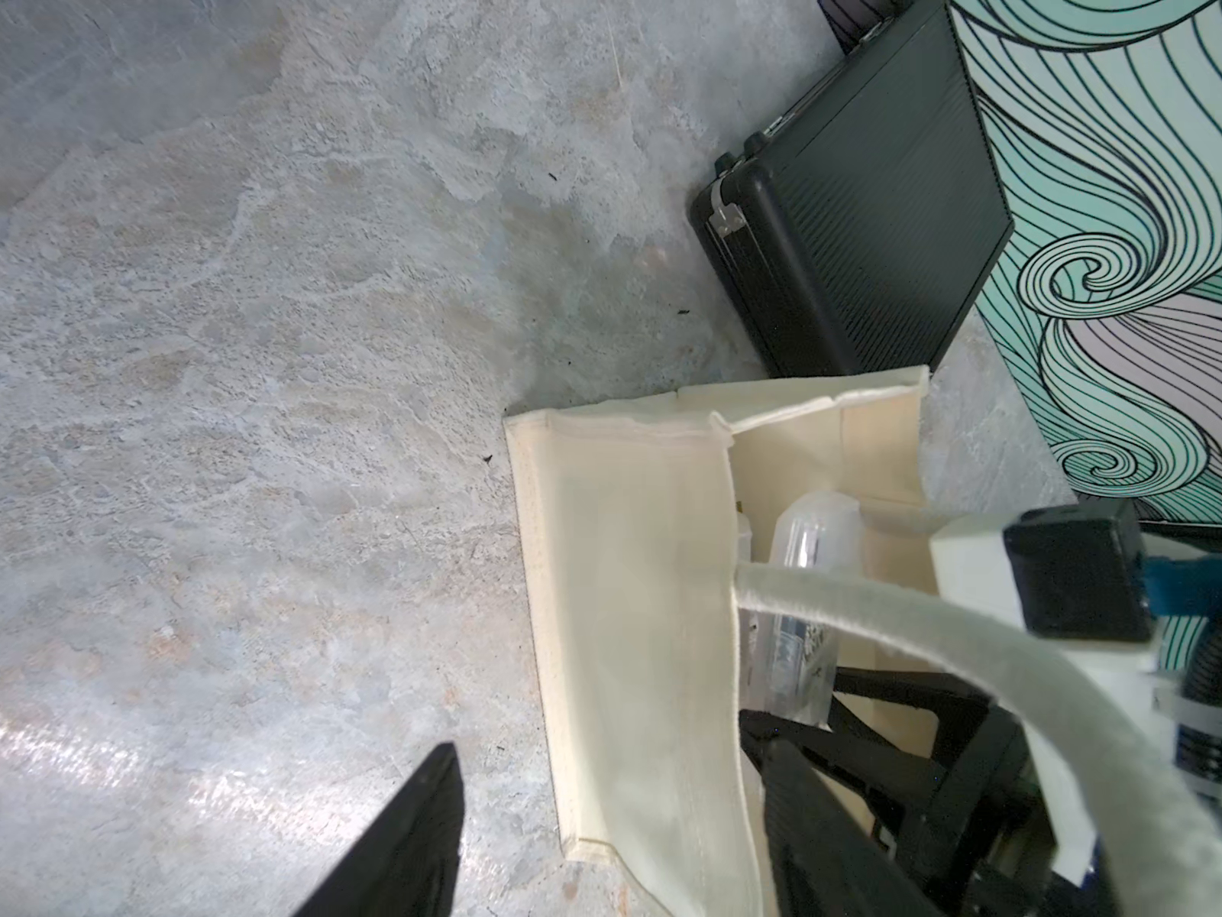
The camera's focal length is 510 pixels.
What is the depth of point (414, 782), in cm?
8.1
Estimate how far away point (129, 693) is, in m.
0.20
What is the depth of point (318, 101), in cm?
22.9
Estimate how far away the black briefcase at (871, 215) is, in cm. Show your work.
Real size ≈ 20.7 cm
Edges: (807, 94), (944, 351)
Apparent size = √((944 − 807)² + (351 − 94)²) = 291 px
Depth = focal length × real size / apparent size = 510 × 20.7 / 291 = 36.3 cm
